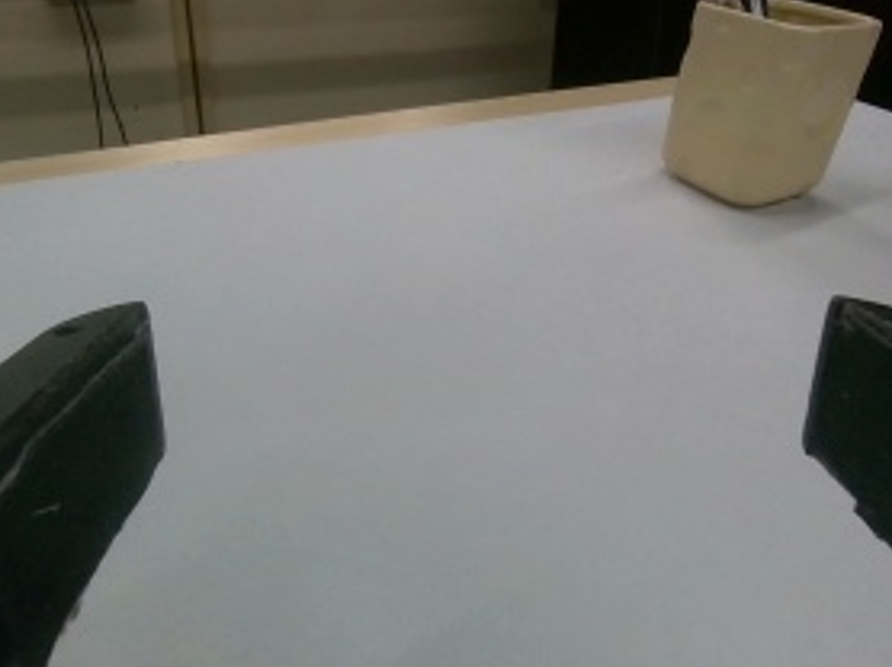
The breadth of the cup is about 9.6 centimeters.
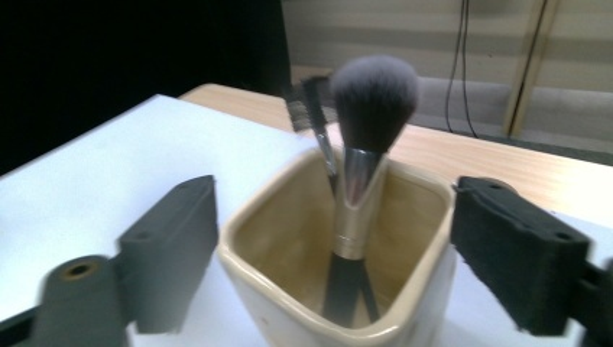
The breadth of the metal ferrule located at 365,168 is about 1.8 centimeters.
